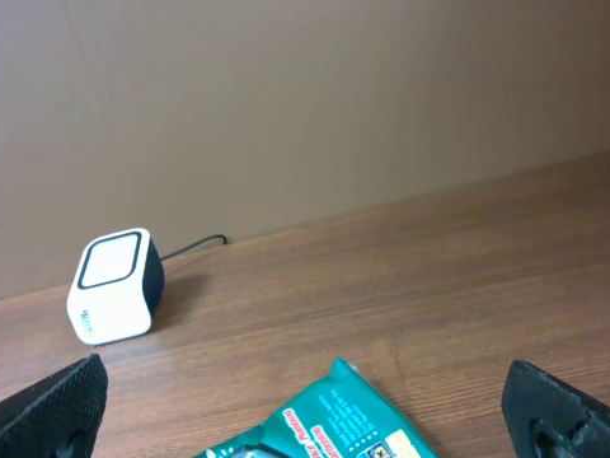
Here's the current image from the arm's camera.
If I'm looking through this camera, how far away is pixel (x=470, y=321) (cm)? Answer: 36.8
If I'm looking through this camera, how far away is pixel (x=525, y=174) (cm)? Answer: 61.5
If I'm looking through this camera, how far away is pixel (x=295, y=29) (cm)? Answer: 52.0
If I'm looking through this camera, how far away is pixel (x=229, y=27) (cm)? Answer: 51.4
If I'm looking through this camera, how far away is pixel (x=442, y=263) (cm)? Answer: 45.9
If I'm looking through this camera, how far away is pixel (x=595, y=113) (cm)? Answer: 59.3
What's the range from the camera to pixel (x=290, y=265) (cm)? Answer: 53.6
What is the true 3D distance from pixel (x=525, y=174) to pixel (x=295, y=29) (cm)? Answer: 39.5
